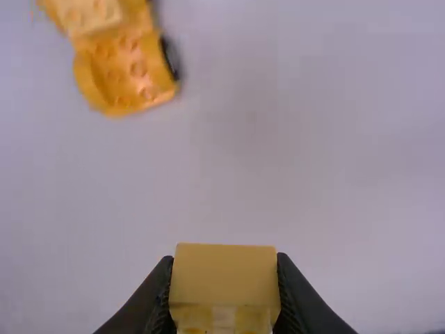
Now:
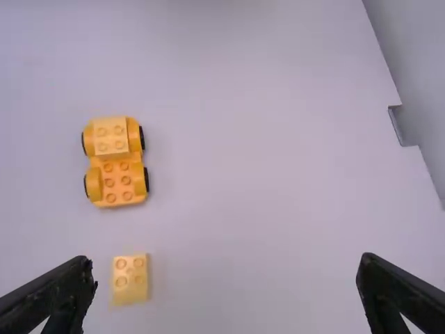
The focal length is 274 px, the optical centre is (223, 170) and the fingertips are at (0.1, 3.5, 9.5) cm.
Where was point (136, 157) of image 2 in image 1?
[143, 22]
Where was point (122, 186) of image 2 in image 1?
[135, 80]
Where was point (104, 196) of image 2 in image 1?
[114, 100]
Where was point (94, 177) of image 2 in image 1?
[87, 75]
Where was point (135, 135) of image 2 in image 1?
out of view
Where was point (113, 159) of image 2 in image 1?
[107, 33]
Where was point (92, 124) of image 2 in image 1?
out of view
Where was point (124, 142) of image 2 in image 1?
[108, 3]
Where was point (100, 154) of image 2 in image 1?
[78, 33]
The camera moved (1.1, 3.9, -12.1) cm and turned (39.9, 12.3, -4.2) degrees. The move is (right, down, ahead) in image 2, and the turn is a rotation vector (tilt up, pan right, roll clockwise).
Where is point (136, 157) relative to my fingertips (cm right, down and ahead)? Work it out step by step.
Same point in image 1: (143, 22)
Lens distortion: small
Corrected for the turn = (143, 22) rotated by (-39.9, -12.3, 4.2) degrees = (90, 216)
Parallax in y = 216 − 157 = 59 px
Pixels from centre = 216 − 170 = 46 px
Depth = (focal length × move down − pixels from centre × move ahead) / parallax = (274 × 3.9 − 46 × (-12.1)) / 59 = (1068.6 − (-556.6)) / 59 = 1625.2 / 59 = 27.5 cm
Right of the camera = (x − centre x) × depth / focal length = (136 − 223) × 27.5 / 274 = -8.7 cm
Down from the camera = (y − centre y) × depth / focal length = (157 − 170) × 27.5 / 274 = -1.3 cm
Offset = (right, down, depth) − fingertips = (-8.7, -1.3, 27.5) − (0.1, 3.5, 9.5) = (-8.8, -4.8, 18.0) cm
Is that point where the fingertips would close? no
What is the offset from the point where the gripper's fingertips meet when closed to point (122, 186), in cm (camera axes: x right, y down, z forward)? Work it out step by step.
Same point in image 1: (135, 80)
Lens distortion: small
Corrected for the turn = (135, 80) rotated by (-39.9, -12.3, 4.2) degrees = (60, 271)
Parallax in y = 271 − 186 = 85 px
Pixels from centre = 271 − 170 = 101 px
Depth = (focal length × move down − pixels from centre × move ahead) / parallax = (274 × 3.9 − 101 × (-12.1)) / 85 = (1068.6 − (-1222.1)) / 85 = 2290.7 / 85 = 26.9 cm
Right of the camera = (x − centre x) × depth / focal length = (122 − 223) × 26.9 / 274 = -9.9 cm
Down from the camera = (y − centre y) × depth / focal length = (186 − 170) × 26.9 / 274 = 1.6 cm
Offset = (right, down, depth) − fingertips = (-9.9, 1.6, 26.9) − (0.1, 3.5, 9.5) = (-10.0, -1.9, 17.4) cm
Is that point where the fingertips would close? no
